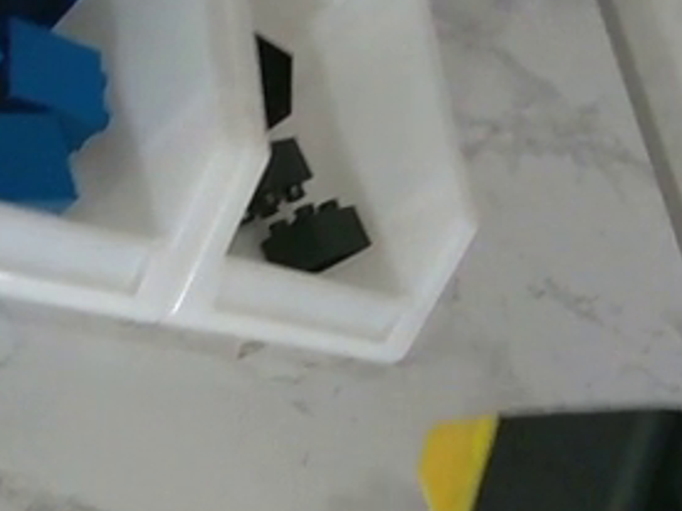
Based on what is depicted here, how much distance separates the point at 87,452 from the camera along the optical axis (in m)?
0.318

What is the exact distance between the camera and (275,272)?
348 mm

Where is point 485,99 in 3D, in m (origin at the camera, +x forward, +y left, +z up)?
(0.611, -0.084, 0.093)

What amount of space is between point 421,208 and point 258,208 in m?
0.066

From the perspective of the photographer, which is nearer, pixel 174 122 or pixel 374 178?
pixel 174 122

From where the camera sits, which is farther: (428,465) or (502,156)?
(502,156)

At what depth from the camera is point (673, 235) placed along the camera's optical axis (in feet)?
2.382

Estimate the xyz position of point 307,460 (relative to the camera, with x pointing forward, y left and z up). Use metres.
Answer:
(0.390, 0.014, -0.083)

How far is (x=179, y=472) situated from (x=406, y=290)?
0.120m

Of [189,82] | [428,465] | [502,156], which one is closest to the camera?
[428,465]

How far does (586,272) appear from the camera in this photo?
0.617 m

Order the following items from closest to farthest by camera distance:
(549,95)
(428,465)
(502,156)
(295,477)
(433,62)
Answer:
(428,465)
(295,477)
(433,62)
(502,156)
(549,95)

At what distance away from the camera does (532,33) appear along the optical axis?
69.6 cm

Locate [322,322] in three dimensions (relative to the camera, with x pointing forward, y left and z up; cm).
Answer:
(37.4, 0.8, -2.6)

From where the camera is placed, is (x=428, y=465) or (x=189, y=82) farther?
(x=189, y=82)

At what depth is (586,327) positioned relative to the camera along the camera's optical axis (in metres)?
0.590

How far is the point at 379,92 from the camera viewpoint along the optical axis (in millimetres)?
434

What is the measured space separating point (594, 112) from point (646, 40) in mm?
143

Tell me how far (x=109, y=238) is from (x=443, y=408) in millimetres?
217

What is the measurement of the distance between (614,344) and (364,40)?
26.3 cm

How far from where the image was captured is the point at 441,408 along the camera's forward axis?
1.520 feet

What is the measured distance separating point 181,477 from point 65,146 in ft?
0.409

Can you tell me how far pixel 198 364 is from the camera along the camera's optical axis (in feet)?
1.210
